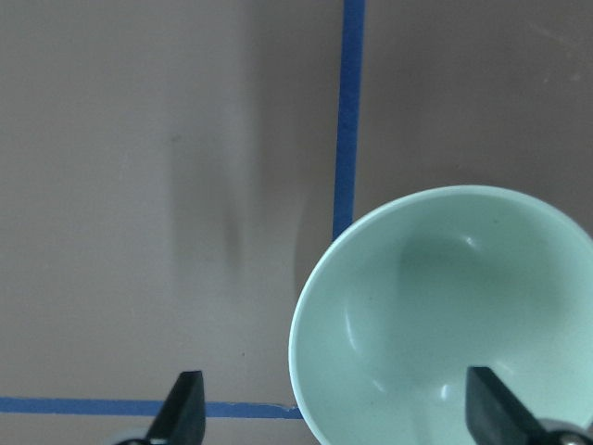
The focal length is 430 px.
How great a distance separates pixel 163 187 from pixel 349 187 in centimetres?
8.8

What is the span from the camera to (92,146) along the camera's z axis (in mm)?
198

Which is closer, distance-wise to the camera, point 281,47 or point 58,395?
point 281,47

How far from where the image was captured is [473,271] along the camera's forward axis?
208mm

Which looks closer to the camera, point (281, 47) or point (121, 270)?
point (281, 47)

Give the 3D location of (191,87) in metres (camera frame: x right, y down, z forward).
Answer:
(-0.048, -0.061, 0.192)

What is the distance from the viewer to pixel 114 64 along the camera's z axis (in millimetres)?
190

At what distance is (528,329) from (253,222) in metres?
0.140

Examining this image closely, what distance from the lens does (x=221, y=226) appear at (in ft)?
0.674

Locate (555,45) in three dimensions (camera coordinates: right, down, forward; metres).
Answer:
(0.113, -0.079, 0.189)

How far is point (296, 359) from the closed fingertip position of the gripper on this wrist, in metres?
0.018

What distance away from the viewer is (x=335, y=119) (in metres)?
0.196

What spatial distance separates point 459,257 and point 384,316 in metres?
0.046

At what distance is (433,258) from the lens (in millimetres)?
207

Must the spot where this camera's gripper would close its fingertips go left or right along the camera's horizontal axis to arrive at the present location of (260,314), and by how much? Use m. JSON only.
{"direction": "left", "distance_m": 0.032}

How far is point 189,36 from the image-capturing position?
188mm

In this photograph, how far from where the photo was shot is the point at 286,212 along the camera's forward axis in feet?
0.670

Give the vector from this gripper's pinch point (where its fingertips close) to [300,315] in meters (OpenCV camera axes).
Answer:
(-0.012, -0.021, 0.012)

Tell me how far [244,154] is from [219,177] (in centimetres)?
1.6

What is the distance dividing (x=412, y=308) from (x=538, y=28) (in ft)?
0.455

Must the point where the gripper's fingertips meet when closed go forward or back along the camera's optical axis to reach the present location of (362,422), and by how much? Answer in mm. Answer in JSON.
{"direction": "forward", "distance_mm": 38}

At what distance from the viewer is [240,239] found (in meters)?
0.207

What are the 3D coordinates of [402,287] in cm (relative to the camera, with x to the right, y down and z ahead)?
(5.1, 3.1, 21.0)

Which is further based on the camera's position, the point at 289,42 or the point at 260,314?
the point at 260,314

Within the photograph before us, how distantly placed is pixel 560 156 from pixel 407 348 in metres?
0.116
